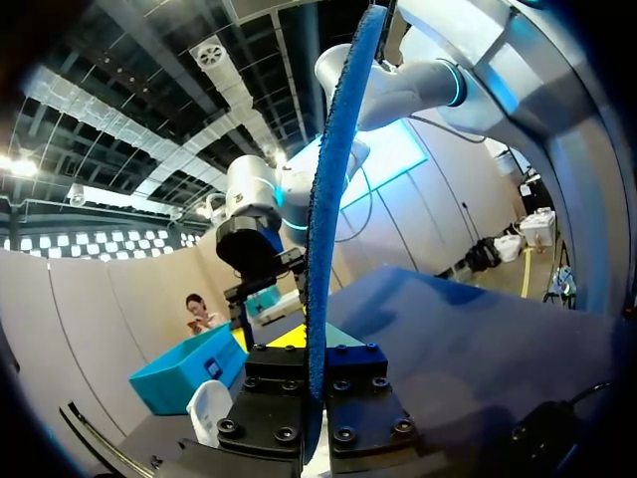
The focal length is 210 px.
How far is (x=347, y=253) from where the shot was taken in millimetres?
2223

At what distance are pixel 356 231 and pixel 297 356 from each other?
2156mm

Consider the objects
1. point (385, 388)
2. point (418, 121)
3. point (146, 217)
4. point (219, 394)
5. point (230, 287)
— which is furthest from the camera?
point (146, 217)

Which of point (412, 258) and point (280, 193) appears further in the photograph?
point (412, 258)

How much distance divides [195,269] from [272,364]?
2976 millimetres

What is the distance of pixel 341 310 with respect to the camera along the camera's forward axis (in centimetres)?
69.2

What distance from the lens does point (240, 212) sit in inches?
12.75

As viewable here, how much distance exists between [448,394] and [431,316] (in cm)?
20.9

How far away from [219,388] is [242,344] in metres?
0.09

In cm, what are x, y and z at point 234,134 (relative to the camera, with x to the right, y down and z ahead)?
(-201.5, -267.6, 439.0)

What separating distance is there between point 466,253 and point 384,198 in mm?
1150

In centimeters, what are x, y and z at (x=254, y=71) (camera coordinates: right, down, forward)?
(-122.8, -341.0, 297.6)

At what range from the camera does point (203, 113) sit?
3.37 meters

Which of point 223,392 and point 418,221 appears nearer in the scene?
point 223,392

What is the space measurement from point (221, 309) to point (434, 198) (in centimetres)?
297.9

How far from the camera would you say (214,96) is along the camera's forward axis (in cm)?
310.0

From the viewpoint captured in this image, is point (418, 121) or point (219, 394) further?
point (418, 121)

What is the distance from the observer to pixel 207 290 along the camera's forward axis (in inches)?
100.12

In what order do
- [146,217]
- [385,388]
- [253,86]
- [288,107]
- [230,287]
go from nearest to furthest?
[385,388] → [230,287] → [253,86] → [288,107] → [146,217]

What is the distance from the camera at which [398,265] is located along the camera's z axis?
2112 mm

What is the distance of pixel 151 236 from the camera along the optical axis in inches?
186.89

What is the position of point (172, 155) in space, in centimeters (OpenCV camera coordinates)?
(-322.7, -198.0, 361.2)

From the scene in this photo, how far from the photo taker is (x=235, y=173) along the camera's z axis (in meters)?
0.39
